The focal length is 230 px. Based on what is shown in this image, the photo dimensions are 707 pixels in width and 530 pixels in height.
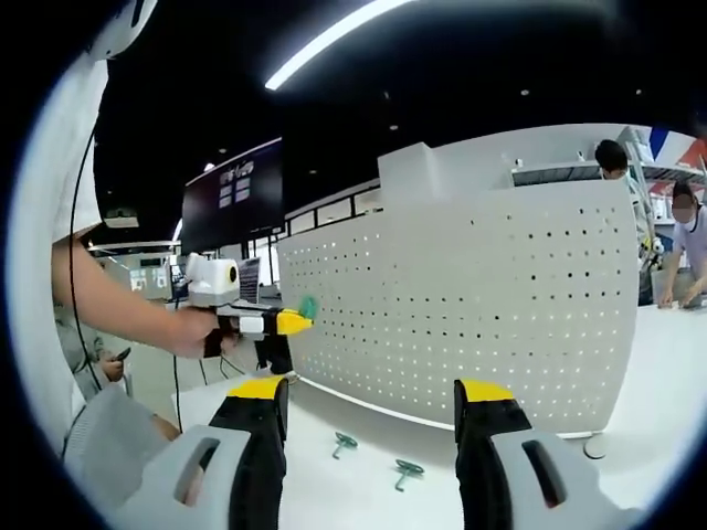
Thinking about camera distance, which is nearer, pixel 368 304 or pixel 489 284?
pixel 489 284

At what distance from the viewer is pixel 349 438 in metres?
0.31

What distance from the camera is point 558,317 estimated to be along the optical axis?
0.22m

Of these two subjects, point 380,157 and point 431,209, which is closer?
point 431,209

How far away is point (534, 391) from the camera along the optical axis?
234 mm

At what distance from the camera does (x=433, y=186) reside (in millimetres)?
2628

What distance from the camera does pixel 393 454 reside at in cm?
27.5

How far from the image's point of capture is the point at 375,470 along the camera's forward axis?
0.24 meters

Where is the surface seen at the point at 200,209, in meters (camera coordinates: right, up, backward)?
(-0.706, 0.265, -0.790)

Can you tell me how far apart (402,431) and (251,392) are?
353mm

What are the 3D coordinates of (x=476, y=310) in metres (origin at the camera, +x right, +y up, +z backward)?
(0.150, -0.054, -0.290)

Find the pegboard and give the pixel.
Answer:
(487, 309)

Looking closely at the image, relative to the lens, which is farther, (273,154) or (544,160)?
(544,160)

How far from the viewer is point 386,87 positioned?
1.85 meters

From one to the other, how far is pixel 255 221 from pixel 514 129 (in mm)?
3000

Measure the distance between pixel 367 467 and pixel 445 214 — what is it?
38.3 centimetres

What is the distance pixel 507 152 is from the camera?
2.11 m

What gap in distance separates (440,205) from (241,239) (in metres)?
0.69

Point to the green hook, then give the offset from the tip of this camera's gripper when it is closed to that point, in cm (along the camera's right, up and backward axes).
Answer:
[308, 308], offset (-8.8, 0.5, -17.5)
